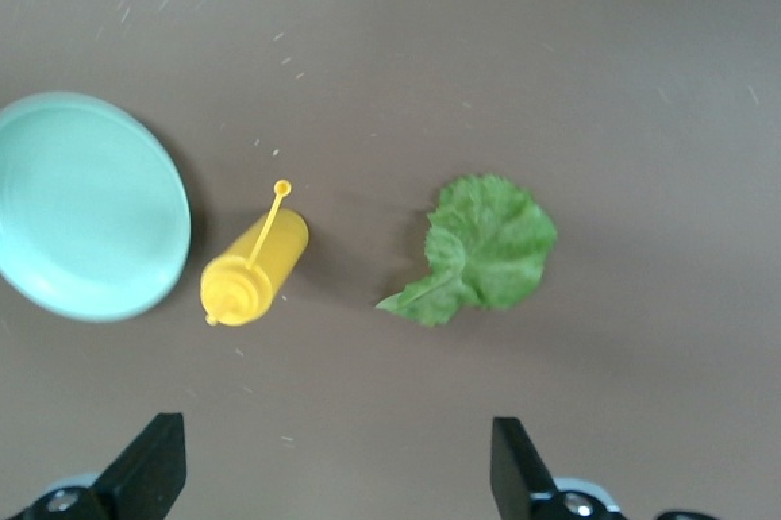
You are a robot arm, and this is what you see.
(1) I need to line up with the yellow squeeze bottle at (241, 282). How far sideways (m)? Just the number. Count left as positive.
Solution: 0.07
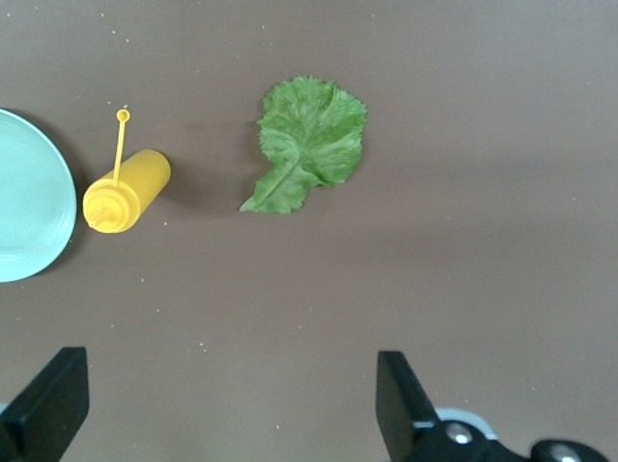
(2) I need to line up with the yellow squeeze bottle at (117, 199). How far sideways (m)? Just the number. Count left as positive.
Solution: 0.11
